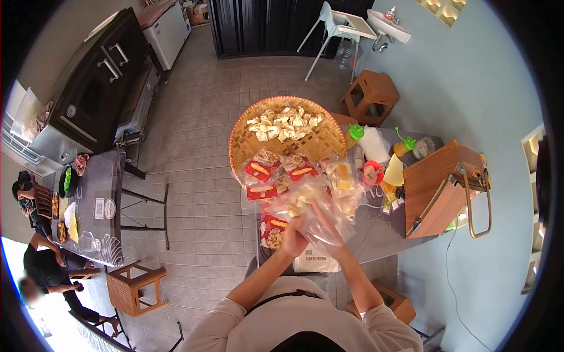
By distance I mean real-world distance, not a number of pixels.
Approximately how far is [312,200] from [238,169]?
0.321 meters

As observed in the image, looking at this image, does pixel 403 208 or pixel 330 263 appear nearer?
pixel 330 263

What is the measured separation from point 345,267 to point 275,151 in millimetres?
489

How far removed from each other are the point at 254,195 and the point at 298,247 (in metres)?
0.242

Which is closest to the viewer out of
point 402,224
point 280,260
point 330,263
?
point 280,260

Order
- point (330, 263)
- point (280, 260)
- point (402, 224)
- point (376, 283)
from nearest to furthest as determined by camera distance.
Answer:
point (280, 260), point (330, 263), point (402, 224), point (376, 283)

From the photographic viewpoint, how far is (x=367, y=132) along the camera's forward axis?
71.2cm

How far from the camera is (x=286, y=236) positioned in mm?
402

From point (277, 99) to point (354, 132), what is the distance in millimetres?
344

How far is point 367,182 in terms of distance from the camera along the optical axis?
2.183 feet

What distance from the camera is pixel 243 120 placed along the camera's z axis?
0.684m

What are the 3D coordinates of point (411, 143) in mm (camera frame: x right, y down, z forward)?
(603, -167, 618)

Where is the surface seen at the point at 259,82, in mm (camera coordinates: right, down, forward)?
(-166, -1041, 1694)

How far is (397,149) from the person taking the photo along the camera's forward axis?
2.301ft

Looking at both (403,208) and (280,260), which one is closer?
(280,260)

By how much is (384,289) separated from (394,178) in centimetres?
97.4

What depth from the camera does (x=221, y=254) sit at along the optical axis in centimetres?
126.5

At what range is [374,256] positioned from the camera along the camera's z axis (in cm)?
61.7

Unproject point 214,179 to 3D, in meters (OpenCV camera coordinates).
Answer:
(-0.500, -0.018, 1.432)

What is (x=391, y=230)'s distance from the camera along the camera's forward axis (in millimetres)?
648

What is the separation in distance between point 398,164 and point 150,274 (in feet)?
6.021

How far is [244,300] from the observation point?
0.357m

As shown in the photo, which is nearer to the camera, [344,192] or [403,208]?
[344,192]
